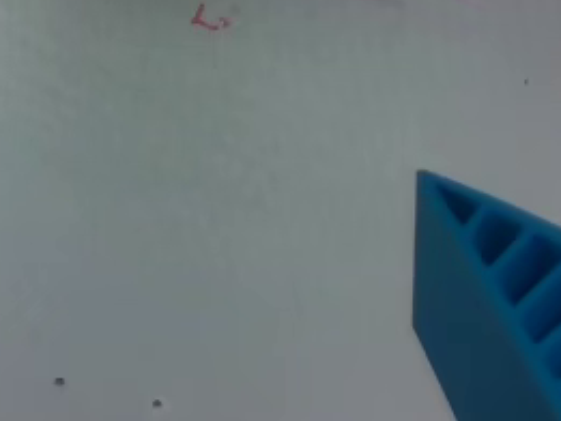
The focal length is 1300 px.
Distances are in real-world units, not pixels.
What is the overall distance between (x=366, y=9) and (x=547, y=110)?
0.07 meters

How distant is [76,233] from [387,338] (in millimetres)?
117

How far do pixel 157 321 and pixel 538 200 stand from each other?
0.14m

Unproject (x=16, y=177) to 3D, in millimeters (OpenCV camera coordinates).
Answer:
(-88, -11, 429)

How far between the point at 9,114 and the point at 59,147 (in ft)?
0.06

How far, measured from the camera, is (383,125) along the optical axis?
1.424 ft

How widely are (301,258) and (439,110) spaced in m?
0.07

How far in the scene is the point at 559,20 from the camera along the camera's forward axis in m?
0.42

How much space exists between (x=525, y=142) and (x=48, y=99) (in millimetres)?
158

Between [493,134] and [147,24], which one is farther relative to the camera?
[493,134]

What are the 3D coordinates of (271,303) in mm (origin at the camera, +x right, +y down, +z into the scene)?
(-3, 33, 459)

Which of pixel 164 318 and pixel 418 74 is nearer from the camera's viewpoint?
pixel 418 74

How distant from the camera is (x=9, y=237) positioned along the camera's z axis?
43.8cm

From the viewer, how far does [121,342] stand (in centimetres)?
46.0

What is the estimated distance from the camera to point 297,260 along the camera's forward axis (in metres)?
0.45

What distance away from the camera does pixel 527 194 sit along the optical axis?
0.45 m

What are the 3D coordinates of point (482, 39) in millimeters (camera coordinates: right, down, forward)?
(64, -55, 424)

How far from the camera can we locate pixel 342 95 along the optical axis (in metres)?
0.43

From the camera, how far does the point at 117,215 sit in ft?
1.44

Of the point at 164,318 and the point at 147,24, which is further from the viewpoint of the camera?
the point at 164,318

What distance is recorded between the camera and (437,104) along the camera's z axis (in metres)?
0.43
